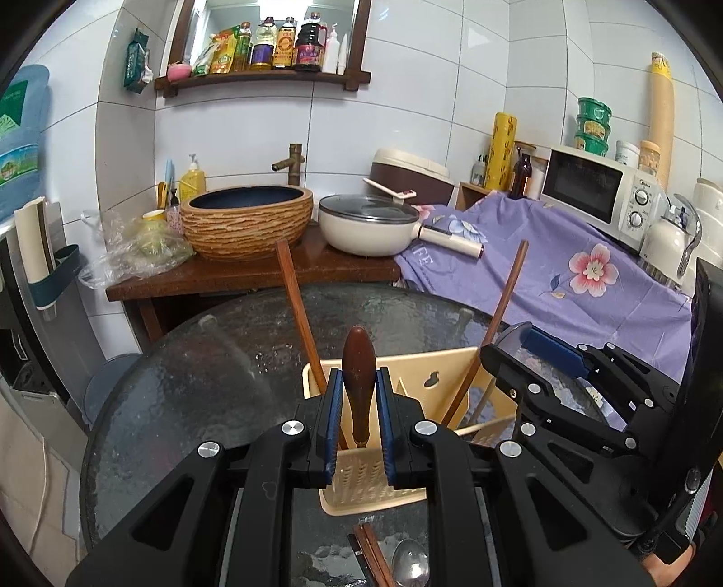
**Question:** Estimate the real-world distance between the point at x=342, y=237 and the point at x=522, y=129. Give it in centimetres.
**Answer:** 100.8 cm

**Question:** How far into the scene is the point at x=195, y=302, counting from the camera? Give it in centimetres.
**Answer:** 68.0 cm

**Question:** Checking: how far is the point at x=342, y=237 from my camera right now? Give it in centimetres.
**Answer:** 68.6 cm

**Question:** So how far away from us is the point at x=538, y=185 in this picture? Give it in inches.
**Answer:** 32.4 in

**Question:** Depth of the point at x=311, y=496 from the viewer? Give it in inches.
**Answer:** 9.0 in

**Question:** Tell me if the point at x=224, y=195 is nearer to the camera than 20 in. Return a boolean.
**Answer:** false

